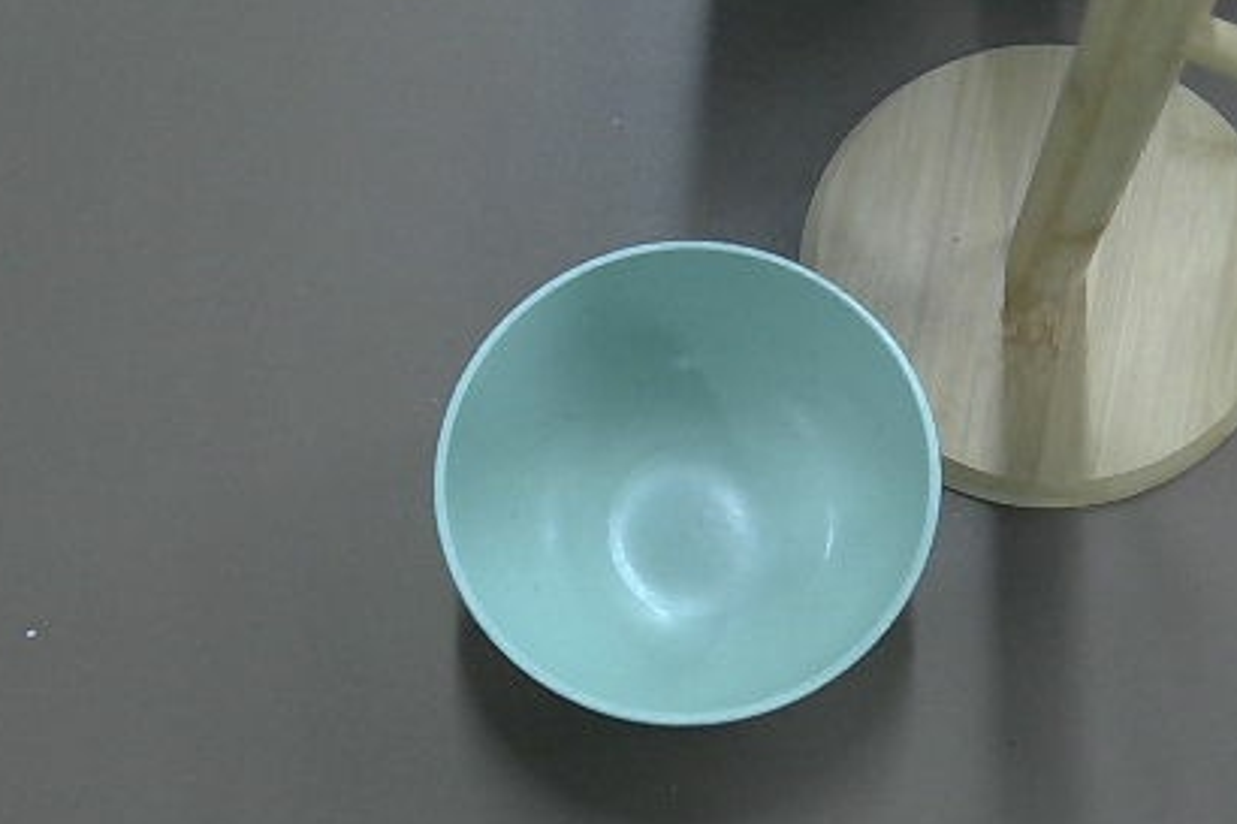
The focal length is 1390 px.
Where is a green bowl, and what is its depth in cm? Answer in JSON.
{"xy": [689, 472], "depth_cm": 41.7}
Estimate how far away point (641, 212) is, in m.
0.448
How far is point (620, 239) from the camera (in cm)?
44.7
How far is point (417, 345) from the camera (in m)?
0.442
